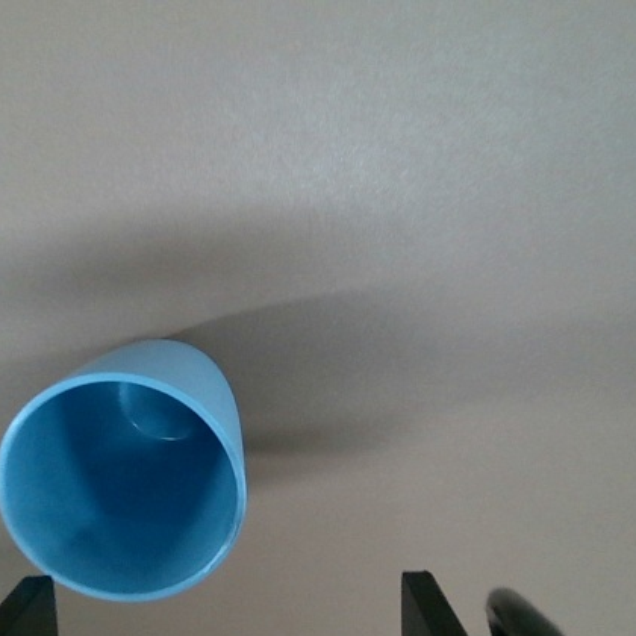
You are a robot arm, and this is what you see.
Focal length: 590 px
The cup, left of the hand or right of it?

left

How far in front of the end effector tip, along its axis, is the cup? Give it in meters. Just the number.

0.083

